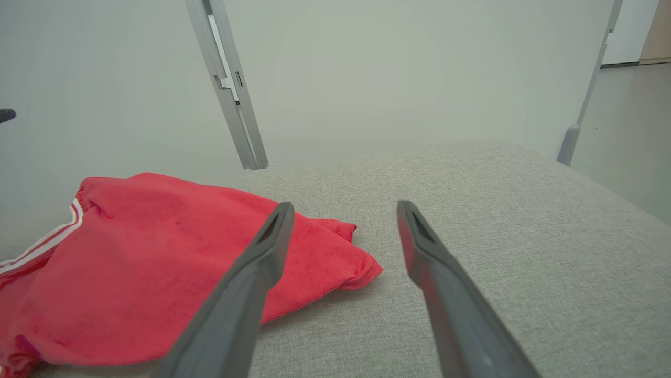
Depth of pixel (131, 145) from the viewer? about 70.6 cm
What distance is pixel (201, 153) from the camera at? about 73.2 cm
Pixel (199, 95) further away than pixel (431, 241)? yes
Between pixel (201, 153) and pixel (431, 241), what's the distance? about 77.3 cm
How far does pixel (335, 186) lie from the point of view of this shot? about 36.1 cm
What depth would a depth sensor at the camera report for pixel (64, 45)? about 57.6 cm
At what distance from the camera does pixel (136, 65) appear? about 61.2 cm
